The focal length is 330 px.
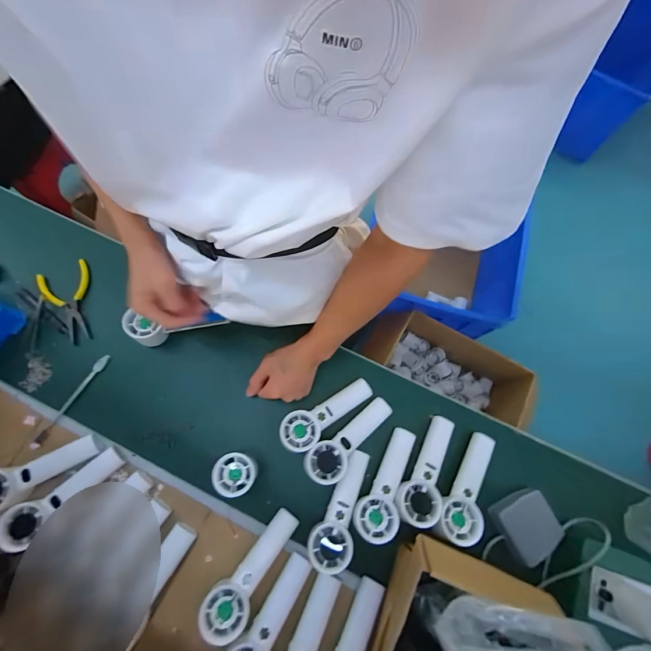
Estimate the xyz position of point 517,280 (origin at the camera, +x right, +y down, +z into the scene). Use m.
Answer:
(0.595, -0.139, 1.023)

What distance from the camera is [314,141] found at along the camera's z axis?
0.22 meters

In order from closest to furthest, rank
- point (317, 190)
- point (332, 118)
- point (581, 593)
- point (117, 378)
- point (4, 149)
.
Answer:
point (332, 118)
point (317, 190)
point (581, 593)
point (117, 378)
point (4, 149)

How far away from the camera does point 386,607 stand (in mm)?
427

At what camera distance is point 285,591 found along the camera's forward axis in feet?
1.46

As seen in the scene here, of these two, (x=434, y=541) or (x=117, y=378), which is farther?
(x=117, y=378)

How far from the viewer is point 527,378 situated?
0.99 metres

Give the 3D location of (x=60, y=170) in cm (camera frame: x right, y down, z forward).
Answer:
(-89.4, -52.1, 111.7)

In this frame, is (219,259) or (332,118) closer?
(332,118)

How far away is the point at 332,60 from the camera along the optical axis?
0.531 feet

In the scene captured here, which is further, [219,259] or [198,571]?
[198,571]

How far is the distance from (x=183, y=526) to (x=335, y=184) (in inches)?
19.75

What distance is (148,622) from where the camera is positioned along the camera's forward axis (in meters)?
0.44

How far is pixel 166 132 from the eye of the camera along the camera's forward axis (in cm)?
24.1

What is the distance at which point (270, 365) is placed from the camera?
516 millimetres

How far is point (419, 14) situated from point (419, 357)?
1112mm

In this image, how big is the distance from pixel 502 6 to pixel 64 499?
662 millimetres

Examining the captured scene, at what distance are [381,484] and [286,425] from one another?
0.529 feet

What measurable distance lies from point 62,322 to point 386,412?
1.891ft

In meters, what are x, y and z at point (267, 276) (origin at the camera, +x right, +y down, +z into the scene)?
(-0.071, -0.060, 0.404)

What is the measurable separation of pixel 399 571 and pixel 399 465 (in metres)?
0.13

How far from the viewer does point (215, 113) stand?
0.720 feet

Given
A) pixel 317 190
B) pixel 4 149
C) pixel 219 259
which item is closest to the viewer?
pixel 317 190
